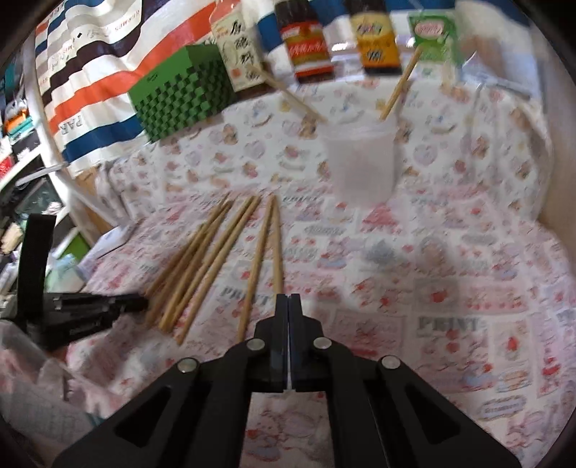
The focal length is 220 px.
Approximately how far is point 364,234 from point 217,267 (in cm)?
15.9

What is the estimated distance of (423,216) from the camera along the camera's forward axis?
0.212 metres

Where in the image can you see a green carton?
(432, 32)

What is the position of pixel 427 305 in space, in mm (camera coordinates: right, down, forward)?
(108, 47, 138)

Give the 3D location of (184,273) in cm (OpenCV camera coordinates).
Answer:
(-12.0, 3.6, 24.0)

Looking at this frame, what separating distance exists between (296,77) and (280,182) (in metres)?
0.179

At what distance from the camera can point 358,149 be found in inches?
7.76

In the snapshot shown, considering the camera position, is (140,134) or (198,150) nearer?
(198,150)

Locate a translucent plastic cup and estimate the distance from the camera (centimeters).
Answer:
(360, 162), 21.0 centimeters

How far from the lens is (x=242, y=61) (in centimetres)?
24.8

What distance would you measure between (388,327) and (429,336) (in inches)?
1.27

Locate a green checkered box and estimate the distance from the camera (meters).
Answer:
(183, 94), 0.259 meters

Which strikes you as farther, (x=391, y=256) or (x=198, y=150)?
(x=198, y=150)

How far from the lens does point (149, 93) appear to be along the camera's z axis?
26.1cm

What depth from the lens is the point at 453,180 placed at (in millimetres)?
247

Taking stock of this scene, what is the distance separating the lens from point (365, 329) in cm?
14.2

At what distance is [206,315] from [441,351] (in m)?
0.195

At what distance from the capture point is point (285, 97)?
0.843 feet

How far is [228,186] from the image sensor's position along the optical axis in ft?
1.318

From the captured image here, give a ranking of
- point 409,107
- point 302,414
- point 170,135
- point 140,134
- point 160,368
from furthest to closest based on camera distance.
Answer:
point 140,134 → point 170,135 → point 409,107 → point 160,368 → point 302,414
